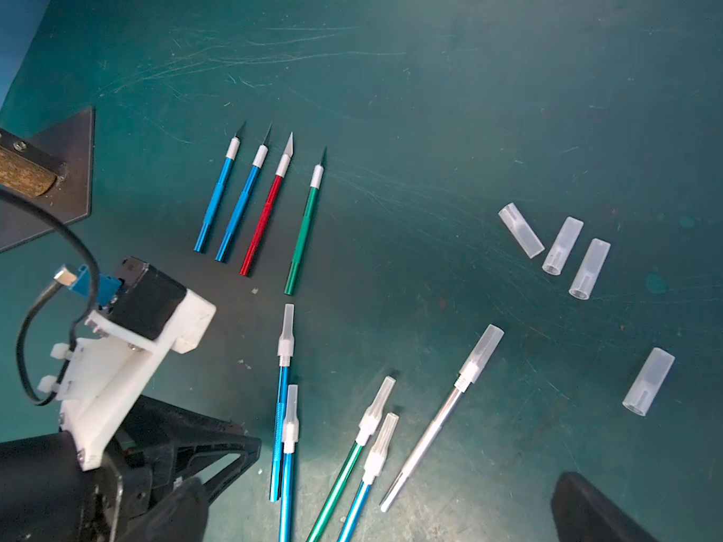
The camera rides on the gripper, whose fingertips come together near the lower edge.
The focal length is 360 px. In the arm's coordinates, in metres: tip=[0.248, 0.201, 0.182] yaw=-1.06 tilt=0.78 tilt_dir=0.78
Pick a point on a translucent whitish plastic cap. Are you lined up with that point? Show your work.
Translucent whitish plastic cap: pixel (646, 385)
Going straight down, the gripper lands at: (437, 446)
Offset right in the picture ~ 0.134 m
Offset up in the picture ~ 0.037 m
Picture right, in the arm's axes = (cos(yaw), sin(yaw)) = (cos(-1.06), sin(-1.06)) = (0.489, -0.872)
Picture up, in the arm's axes = (-sin(yaw), cos(yaw)) = (0.872, 0.489)
Move = offset right * picture right + offset up * picture up = 0.134 * (0.489, -0.872) + 0.037 * (0.872, 0.489) = (0.098, -0.099) m
Goal = tip + move = (0.248, 0.201) + (0.098, -0.099) = (0.346, 0.102) m
Length of the move = sqrt(0.098**2 + (-0.099)**2) = 0.139 m
Lined up (within 0.02 m)? 0.139 >= 0.02, so no
